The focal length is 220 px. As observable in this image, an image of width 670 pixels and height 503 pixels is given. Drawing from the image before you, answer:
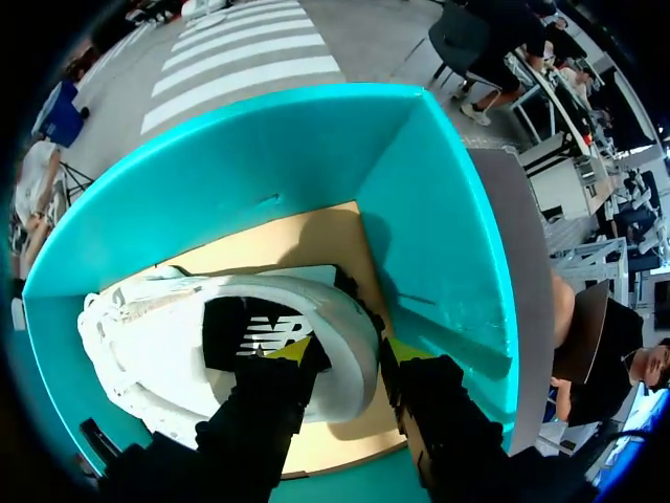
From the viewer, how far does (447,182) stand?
0.259 ft

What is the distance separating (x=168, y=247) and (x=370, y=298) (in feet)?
0.598

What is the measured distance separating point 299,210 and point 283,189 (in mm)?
51

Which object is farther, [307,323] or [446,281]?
[307,323]

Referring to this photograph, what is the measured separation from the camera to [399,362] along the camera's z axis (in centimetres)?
8.9

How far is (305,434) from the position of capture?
170mm

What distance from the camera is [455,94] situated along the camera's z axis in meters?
1.235

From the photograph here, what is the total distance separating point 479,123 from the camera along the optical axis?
48.37 inches

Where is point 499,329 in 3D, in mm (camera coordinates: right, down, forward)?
(60, 29, 70)

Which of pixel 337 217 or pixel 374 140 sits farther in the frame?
pixel 337 217

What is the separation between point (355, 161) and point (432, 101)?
0.060 metres

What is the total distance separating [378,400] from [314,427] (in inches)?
2.80

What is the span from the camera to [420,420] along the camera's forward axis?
57mm

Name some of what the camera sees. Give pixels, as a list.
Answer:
- shoe (169, 335)

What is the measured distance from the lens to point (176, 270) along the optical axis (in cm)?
15.3

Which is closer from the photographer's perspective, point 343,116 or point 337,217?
point 343,116

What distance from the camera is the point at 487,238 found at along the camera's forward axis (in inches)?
2.69

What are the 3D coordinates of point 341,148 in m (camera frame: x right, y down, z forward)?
(-0.004, -0.055, 0.101)
